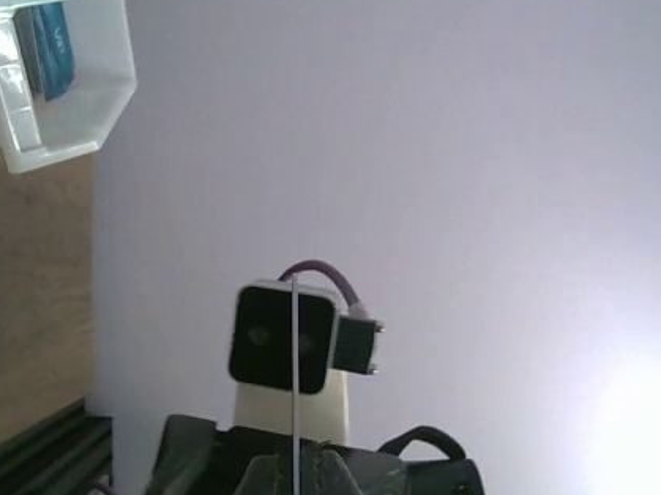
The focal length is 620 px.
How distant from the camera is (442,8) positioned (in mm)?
763

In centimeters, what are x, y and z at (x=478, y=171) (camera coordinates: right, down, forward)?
(17.6, -9.1, 75.5)

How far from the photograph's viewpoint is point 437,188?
2.469 feet

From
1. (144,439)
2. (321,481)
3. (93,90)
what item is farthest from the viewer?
(144,439)

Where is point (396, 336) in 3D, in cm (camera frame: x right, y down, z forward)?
(7.8, 10.7, 74.3)

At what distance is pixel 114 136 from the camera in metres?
0.730

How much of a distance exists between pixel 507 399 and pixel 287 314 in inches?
22.29

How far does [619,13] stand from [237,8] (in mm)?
460

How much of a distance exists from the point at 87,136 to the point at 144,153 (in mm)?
270

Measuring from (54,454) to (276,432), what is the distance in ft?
1.381

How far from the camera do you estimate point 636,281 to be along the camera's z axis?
75.5 cm

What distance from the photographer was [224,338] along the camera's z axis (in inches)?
28.79

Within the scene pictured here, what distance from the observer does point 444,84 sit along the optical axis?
29.86 inches

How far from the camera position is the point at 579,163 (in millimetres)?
759

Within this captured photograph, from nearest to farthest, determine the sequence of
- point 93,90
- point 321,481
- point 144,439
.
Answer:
point 321,481, point 93,90, point 144,439

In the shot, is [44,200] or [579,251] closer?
[44,200]

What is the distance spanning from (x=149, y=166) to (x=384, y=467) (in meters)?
0.585

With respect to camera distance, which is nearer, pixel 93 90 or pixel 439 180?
pixel 93 90

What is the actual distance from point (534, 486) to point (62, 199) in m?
0.626

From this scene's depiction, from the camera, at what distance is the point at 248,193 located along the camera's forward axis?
0.740 m

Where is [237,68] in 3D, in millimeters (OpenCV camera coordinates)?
(-113, -216, 747)

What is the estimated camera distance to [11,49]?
1.301ft

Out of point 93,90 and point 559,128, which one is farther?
point 559,128
